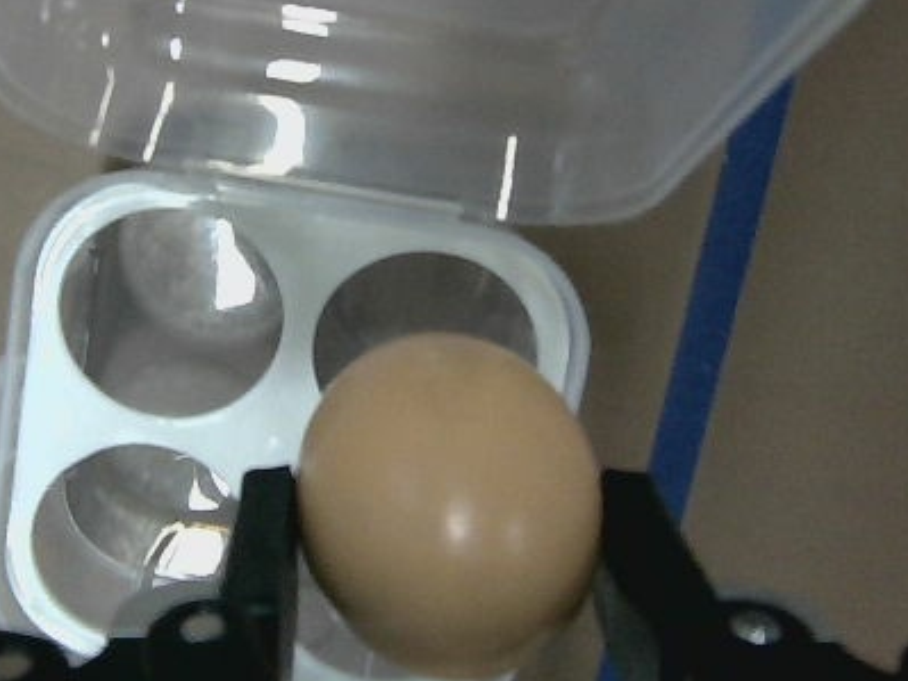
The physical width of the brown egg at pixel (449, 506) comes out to 39 millimetres.
